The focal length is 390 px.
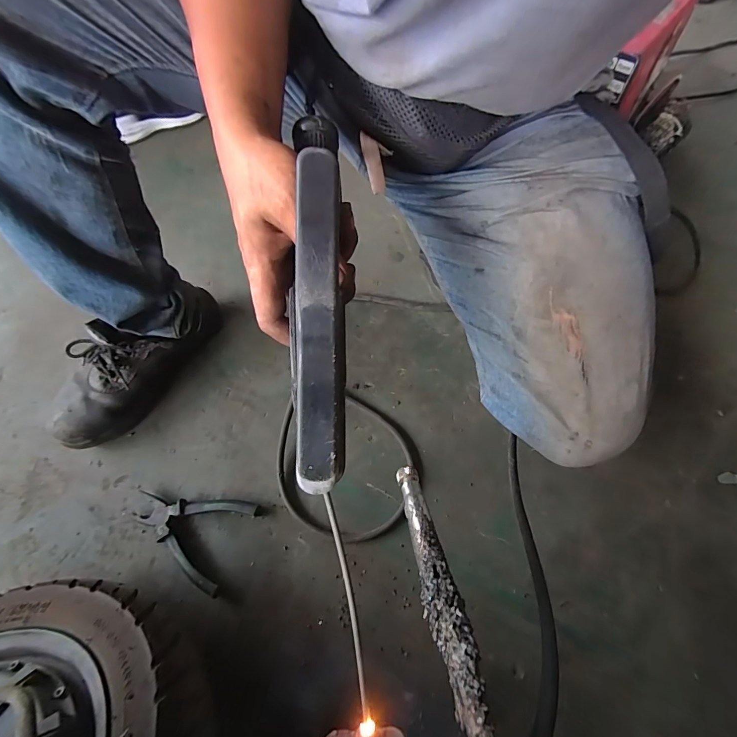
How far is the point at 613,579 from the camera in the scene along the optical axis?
0.464 metres

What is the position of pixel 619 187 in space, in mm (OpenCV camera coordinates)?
(228, -163, 350)

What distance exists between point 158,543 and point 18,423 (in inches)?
12.10

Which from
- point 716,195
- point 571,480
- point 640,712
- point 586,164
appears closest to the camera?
point 586,164

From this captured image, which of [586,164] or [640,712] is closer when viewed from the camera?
[586,164]

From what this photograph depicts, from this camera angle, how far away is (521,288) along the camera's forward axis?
35.9cm

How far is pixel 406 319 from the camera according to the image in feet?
2.141

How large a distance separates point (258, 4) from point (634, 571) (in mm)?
675

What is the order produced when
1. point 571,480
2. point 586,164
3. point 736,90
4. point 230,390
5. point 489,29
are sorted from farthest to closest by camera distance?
point 736,90 → point 230,390 → point 571,480 → point 586,164 → point 489,29

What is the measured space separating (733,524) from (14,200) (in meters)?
0.882

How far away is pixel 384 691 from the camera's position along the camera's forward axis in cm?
42.5

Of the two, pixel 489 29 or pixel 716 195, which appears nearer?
pixel 489 29

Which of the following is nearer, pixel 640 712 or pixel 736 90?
pixel 640 712

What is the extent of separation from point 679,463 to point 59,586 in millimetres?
787

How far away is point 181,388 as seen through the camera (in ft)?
2.015

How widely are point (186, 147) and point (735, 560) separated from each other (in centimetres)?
118.9

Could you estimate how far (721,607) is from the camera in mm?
438

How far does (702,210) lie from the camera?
725 millimetres

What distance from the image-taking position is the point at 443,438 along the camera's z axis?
1.848ft

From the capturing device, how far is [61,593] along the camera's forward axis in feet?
1.394

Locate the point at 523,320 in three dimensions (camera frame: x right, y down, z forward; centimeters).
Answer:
(14.6, -4.4, 36.0)

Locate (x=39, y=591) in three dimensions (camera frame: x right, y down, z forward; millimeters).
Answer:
(-360, 246, 431)

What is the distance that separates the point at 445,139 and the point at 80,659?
1.913 ft
